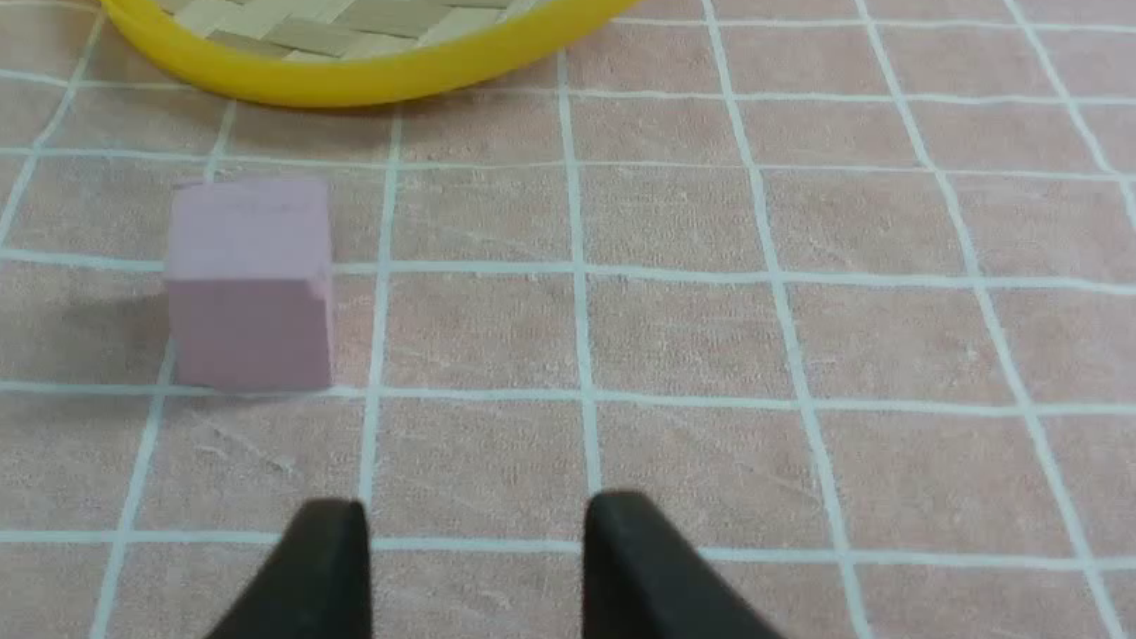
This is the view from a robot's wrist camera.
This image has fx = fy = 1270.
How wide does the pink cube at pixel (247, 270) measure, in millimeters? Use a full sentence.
The true width of the pink cube at pixel (247, 270) is 35 mm.
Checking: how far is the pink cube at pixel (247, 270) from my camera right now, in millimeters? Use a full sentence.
In camera coordinates, the pink cube at pixel (247, 270) has a depth of 267 mm.
